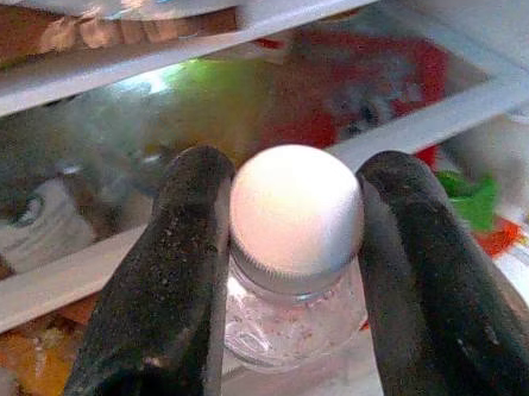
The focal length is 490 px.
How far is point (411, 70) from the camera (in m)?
0.35
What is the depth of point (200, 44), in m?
0.15
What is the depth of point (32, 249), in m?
0.25
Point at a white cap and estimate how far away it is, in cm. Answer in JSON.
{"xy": [295, 196], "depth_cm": 9.1}
